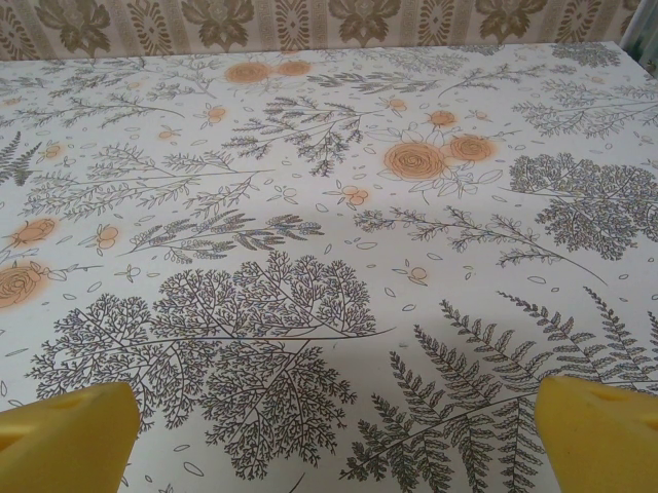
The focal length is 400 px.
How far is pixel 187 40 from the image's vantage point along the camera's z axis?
1.336 ft

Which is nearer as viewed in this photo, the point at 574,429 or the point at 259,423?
the point at 574,429

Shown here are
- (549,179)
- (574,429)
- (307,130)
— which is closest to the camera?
(574,429)

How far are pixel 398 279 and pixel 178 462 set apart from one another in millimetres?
124

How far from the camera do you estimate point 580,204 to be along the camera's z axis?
0.235 m

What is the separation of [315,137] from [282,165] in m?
0.038

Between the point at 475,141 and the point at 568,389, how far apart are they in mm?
226

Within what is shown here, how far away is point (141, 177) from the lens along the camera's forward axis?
26.2cm

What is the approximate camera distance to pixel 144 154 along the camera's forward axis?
277 mm

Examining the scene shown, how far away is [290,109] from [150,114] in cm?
11.0

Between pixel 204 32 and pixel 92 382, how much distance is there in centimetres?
35.9

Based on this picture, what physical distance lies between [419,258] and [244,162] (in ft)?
0.442

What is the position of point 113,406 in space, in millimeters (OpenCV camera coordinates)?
(-47, 34, 85)

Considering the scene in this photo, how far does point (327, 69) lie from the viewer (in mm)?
352

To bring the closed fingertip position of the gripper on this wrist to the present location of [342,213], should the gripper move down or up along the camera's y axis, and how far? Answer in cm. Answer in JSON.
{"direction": "up", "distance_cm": 5.5}

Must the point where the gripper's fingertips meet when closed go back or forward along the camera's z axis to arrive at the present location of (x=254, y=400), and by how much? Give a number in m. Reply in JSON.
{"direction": "forward", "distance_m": 0.073}

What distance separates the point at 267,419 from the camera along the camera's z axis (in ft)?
0.526

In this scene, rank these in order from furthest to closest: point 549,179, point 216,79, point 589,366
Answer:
point 216,79
point 549,179
point 589,366

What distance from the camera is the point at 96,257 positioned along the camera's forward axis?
0.716 ft

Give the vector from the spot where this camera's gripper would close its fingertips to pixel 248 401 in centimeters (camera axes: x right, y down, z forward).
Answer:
(-3.6, 2.9, 7.2)

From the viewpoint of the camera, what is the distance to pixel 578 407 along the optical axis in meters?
0.079

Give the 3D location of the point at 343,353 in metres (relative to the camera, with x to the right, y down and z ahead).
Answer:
(0.005, 0.048, 0.178)

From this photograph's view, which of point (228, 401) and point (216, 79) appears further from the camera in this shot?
point (216, 79)

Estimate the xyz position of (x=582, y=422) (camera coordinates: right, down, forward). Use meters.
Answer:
(0.049, 0.035, 0.078)

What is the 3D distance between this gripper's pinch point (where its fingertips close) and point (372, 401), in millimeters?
78

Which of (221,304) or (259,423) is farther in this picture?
(221,304)

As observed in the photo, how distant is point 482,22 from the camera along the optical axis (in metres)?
0.397
